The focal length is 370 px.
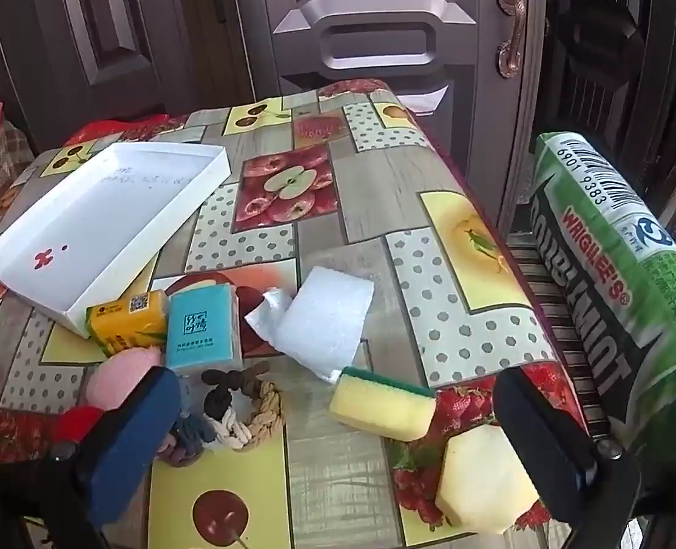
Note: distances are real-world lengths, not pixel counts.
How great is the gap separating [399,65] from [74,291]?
865 millimetres

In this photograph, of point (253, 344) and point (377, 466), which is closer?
point (377, 466)

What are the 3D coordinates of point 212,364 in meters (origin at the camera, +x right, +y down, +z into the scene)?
(-0.082, 0.060, 0.232)

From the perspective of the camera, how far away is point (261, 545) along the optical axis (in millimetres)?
186

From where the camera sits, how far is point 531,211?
1.869 feet

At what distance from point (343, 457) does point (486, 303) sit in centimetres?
16.2

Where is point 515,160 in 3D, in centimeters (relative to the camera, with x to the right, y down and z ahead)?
(56.0, -35.4, 104.1)

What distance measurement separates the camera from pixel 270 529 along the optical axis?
7.63 inches

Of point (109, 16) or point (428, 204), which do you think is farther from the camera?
point (109, 16)

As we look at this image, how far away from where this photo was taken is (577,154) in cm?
47.2

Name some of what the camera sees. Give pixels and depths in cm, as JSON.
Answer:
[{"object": "yellow-green sponge", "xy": [383, 400], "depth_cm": 20.1}, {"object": "green Doublemint pillow", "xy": [656, 312], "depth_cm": 29.3}, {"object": "yellow tissue pack", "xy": [128, 324], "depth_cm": 25.9}, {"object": "pink pom-pom", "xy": [122, 379], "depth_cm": 22.7}, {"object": "shallow white box", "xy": [110, 221], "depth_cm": 42.3}, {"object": "pale foam block", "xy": [486, 482], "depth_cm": 17.2}]

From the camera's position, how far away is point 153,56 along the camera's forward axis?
2.455 ft

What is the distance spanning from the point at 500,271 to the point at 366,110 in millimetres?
363

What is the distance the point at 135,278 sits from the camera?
35.6 cm

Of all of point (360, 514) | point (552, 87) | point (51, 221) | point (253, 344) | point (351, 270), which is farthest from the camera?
point (552, 87)

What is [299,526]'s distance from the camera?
19.5 centimetres

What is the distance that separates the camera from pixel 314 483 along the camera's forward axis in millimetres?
215

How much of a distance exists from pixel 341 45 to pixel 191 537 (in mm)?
956
